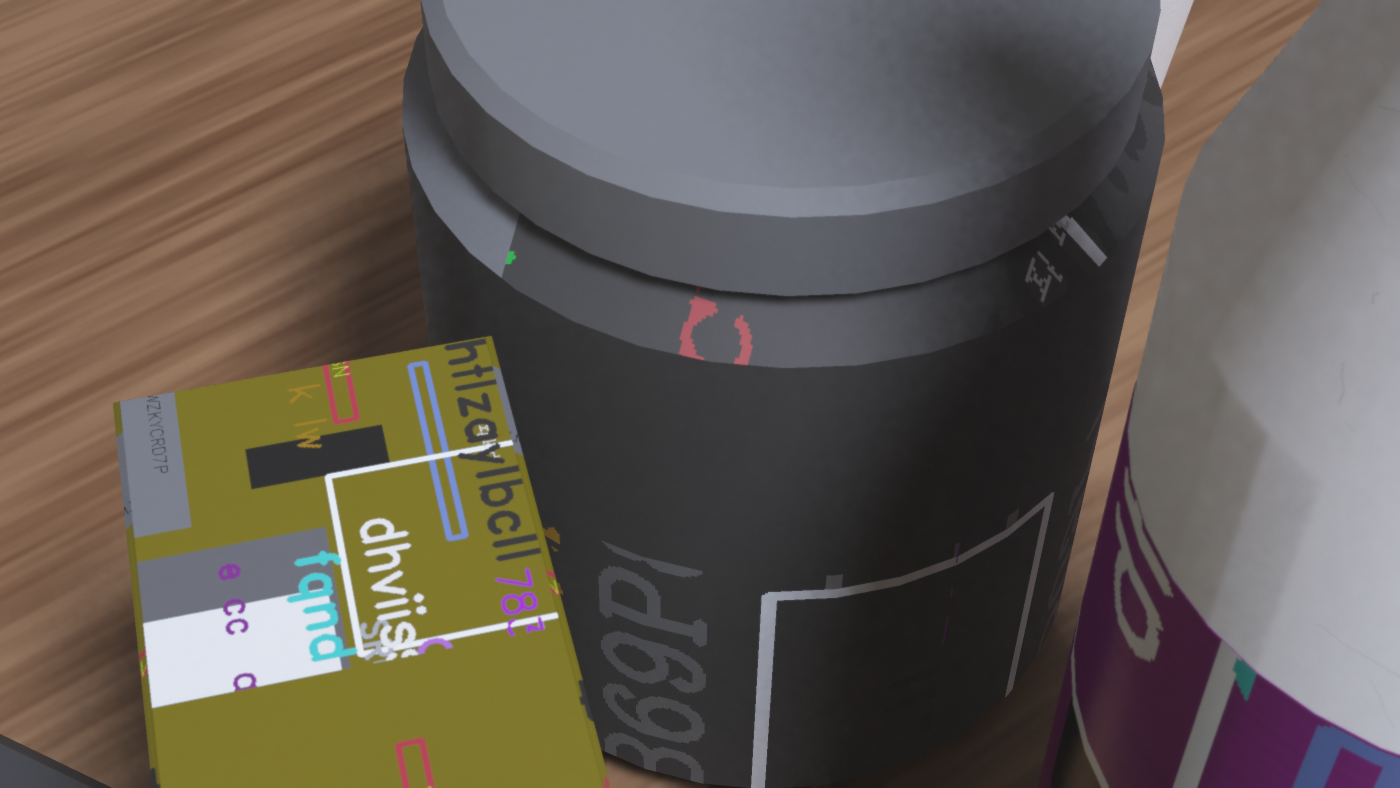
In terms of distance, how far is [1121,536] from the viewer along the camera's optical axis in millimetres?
182

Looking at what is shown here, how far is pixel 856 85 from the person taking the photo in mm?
222

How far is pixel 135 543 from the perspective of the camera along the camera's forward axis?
0.666 feet

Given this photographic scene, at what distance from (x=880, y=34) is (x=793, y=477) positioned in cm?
4.8

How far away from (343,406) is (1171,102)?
0.215 metres

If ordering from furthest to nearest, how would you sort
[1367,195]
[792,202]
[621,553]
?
[621,553]
[792,202]
[1367,195]

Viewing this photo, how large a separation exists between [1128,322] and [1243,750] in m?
0.183

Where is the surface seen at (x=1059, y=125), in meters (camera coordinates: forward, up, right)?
(0.219, 0.027, 0.036)

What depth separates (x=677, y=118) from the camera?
218 mm

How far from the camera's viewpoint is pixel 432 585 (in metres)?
0.200

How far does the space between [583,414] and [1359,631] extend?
0.338 feet

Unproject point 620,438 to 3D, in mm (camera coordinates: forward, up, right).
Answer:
(237, -5, -9)

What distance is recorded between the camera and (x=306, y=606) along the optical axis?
0.198m

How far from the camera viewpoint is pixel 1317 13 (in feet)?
0.512

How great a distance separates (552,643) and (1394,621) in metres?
0.077

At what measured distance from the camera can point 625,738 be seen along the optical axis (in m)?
0.282

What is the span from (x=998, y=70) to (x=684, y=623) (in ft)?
0.254

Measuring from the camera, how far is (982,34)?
22.8 cm

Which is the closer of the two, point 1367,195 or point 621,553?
point 1367,195

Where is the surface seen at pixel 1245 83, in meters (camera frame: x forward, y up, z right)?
(0.389, 0.056, 0.098)

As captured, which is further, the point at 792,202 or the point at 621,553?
the point at 621,553

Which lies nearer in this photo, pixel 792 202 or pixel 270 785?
pixel 270 785

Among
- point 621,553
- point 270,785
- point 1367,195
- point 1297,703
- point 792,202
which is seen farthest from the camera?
point 621,553
